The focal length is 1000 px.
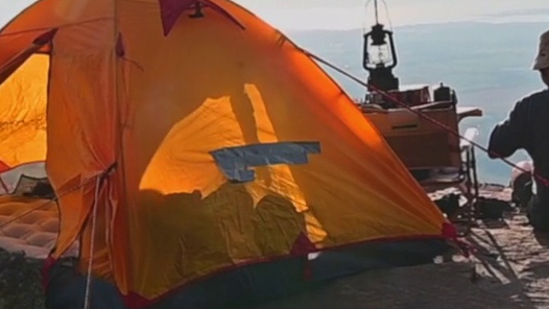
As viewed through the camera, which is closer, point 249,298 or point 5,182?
point 249,298

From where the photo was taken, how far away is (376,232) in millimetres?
8127

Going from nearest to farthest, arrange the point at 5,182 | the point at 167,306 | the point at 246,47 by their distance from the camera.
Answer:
1. the point at 167,306
2. the point at 246,47
3. the point at 5,182

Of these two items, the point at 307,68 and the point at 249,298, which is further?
the point at 307,68

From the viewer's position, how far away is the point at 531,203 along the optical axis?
9489mm

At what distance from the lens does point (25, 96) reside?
36.3ft

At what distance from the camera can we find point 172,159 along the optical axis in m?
7.61

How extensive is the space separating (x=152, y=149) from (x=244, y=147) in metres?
0.78

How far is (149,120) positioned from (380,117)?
3184mm

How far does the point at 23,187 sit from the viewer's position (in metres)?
10.9

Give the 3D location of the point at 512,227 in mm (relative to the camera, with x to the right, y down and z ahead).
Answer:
(2309, 711, 9839)

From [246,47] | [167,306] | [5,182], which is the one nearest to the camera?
[167,306]

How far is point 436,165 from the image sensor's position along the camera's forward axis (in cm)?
1043

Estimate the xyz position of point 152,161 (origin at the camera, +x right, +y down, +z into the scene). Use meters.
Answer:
(-0.92, 0.05, 7.52)

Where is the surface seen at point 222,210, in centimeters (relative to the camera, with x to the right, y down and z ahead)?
(-39, 42, 746)

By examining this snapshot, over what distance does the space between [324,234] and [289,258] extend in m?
0.43

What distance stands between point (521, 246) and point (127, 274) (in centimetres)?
373

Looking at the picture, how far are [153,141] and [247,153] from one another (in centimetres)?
76

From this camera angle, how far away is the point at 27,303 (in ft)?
17.8

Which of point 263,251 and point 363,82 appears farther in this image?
point 363,82

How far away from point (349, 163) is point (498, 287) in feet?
5.21

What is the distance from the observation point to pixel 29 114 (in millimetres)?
11232

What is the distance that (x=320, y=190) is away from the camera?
8.04m
